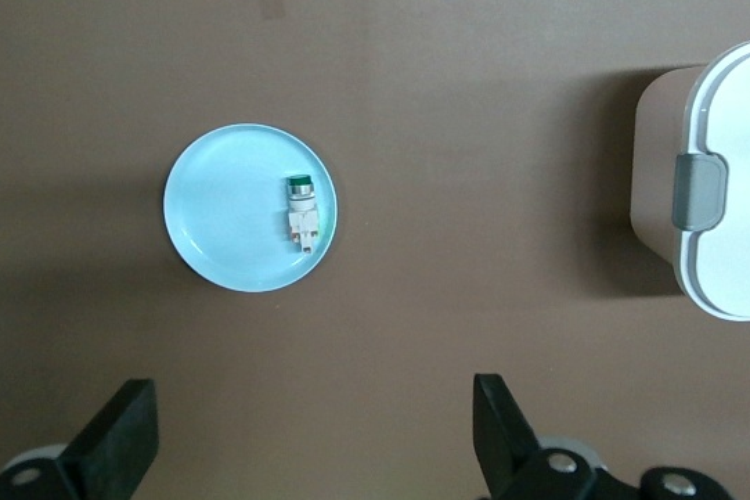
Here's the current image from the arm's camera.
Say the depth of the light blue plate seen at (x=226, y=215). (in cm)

Roughly 58.4cm from the viewpoint.

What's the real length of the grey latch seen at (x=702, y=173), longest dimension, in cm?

Maybe 6.4cm.

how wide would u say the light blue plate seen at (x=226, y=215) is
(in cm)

Close to 18.5cm.

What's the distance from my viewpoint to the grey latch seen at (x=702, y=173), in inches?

17.0in.

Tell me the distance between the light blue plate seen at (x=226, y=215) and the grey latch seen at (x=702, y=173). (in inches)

The distance is about 17.7in.

